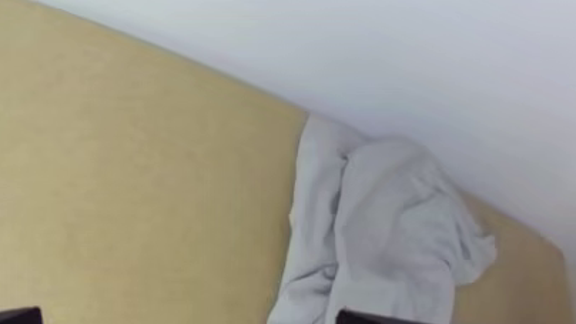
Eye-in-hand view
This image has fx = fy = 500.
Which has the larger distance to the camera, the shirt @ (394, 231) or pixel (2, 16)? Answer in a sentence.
The shirt @ (394, 231) is more distant.
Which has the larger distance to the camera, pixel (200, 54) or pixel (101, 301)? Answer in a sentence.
Pixel (200, 54) is more distant.
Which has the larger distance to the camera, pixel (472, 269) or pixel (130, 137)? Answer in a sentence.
Pixel (472, 269) is more distant.
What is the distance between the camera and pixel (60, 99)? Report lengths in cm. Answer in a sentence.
It's 50.2 cm away.
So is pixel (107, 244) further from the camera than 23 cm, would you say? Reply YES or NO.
YES.
